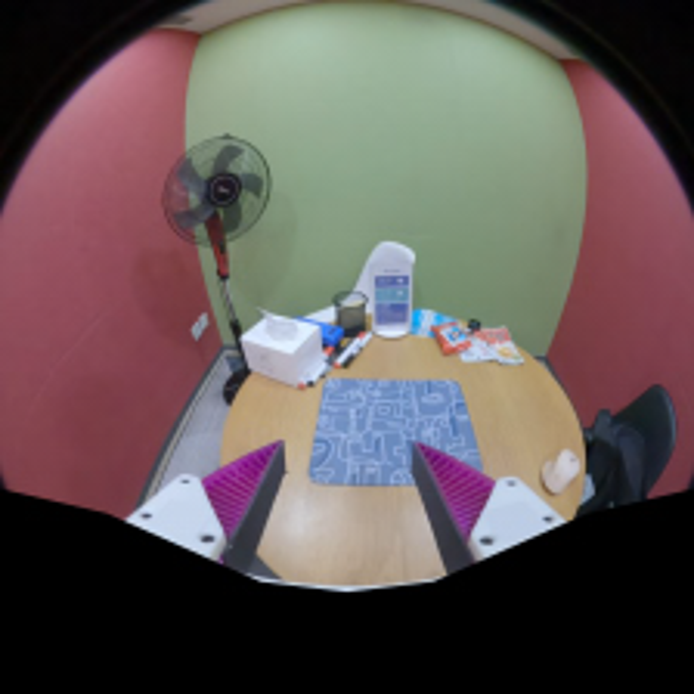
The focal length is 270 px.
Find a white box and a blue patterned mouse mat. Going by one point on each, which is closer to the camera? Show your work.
White box: at (283, 345), depth ≈ 54.9 cm
Blue patterned mouse mat: at (382, 429), depth ≈ 48.6 cm
Compare the depths: 48.6 < 54.9
Closer: blue patterned mouse mat
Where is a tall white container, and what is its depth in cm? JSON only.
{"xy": [391, 289], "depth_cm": 66.6}
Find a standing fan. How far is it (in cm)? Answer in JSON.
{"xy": [218, 196], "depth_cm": 77.7}
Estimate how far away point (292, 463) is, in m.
0.433
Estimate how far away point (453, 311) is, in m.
1.550
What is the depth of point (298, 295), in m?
1.572
